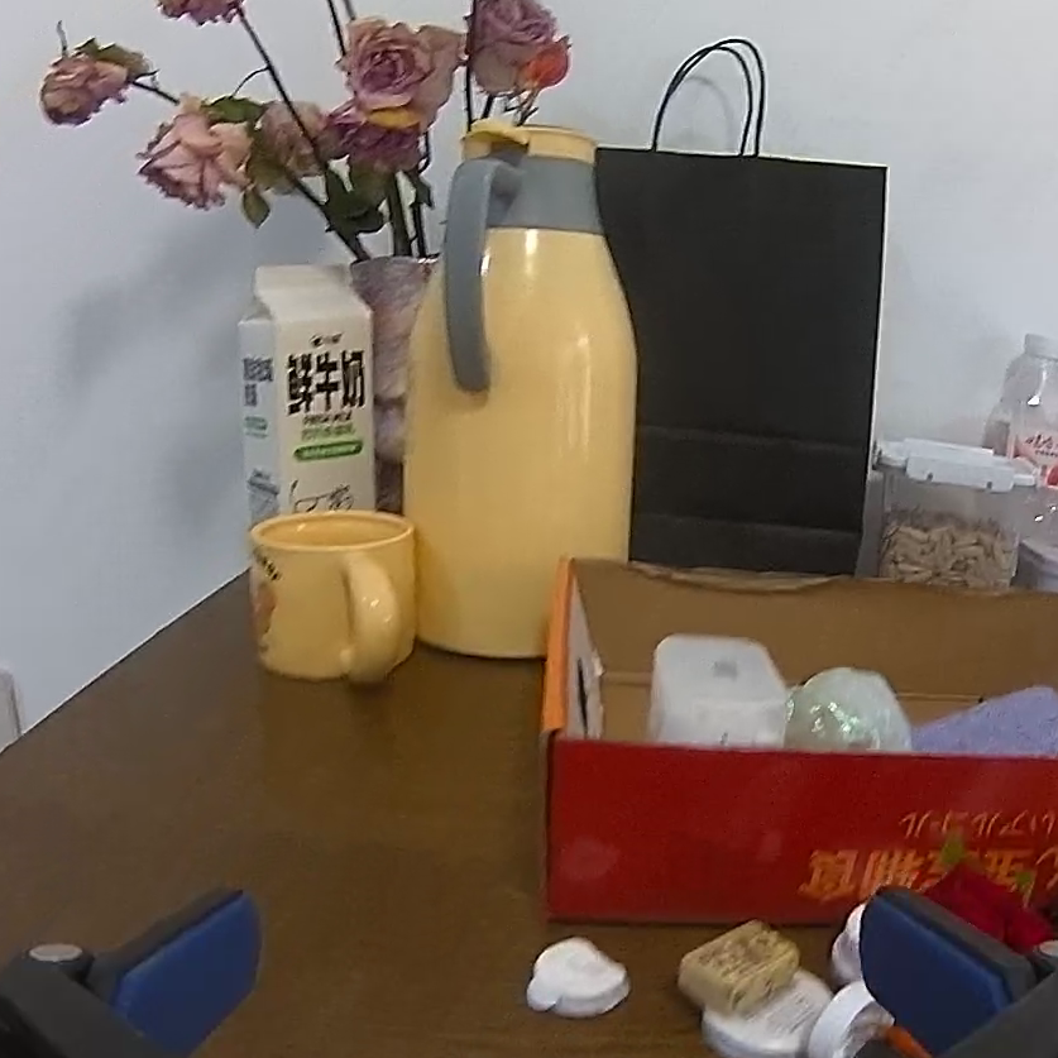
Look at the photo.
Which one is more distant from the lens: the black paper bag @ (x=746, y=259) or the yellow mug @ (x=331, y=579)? The black paper bag lies farther out.
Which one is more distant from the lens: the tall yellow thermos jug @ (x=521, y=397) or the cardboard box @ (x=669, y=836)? The tall yellow thermos jug lies farther out.
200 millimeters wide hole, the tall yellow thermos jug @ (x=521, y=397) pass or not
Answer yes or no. Yes.
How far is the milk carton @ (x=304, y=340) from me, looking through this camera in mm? About 579 millimeters from the camera.
